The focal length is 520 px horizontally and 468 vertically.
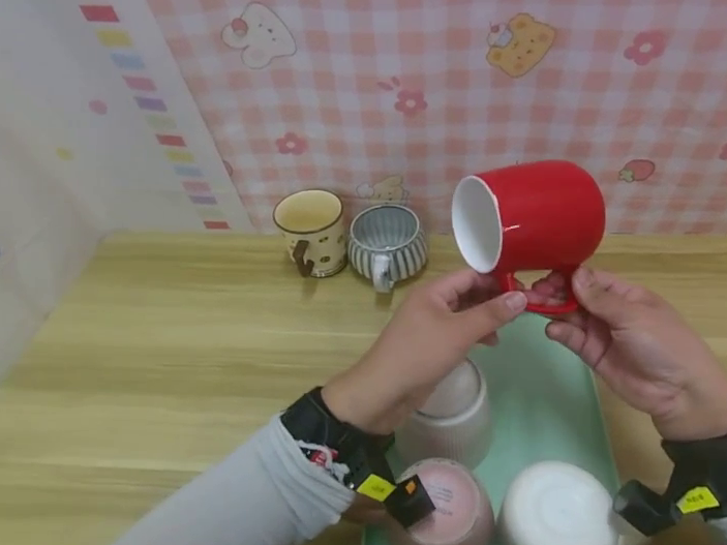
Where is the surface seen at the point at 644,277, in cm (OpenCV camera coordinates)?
(36.4, 0.7, 64.0)

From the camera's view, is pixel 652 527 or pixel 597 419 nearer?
pixel 652 527

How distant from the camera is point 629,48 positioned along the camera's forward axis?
0.452 metres

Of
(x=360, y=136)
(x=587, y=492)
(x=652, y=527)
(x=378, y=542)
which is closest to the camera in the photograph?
(x=652, y=527)

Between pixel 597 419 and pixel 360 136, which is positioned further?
pixel 360 136

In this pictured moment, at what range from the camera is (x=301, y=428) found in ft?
1.118

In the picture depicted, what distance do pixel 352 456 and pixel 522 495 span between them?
13.2 cm

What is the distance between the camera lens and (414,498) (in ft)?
1.127

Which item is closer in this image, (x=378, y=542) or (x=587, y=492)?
(x=587, y=492)

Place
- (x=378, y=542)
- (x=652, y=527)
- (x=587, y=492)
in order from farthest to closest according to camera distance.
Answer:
(x=378, y=542)
(x=587, y=492)
(x=652, y=527)

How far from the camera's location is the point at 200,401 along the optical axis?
56.7 centimetres

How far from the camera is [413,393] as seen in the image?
0.350 m

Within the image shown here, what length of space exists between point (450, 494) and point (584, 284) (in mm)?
195

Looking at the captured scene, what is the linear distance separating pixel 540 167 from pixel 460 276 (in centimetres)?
10.7

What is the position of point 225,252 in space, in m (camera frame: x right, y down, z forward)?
(-0.183, -0.032, 0.713)

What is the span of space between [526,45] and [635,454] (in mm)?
438

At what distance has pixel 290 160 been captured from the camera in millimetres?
637

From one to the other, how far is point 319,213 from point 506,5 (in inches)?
12.44

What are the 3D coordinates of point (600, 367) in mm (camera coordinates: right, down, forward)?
(178, 79, 380)

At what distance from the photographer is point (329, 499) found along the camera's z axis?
33.7 centimetres

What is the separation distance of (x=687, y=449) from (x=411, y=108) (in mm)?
417

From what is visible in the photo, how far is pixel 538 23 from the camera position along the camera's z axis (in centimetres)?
45.2

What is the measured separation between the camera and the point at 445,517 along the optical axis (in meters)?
0.376
